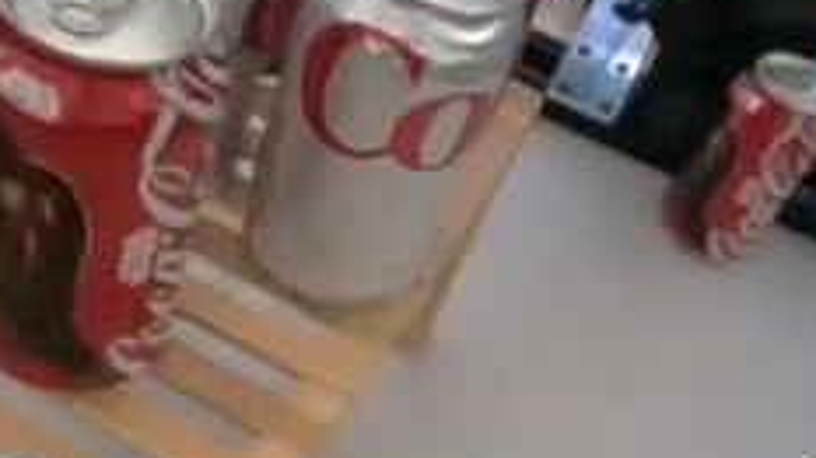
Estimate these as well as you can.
The width of the red can at 730,194 is 56 millimetres.
The overall length of the red can at 730,194 works out to 126 millimetres.
The distance from the camera to the red can at 730,194 is 673 millimetres.
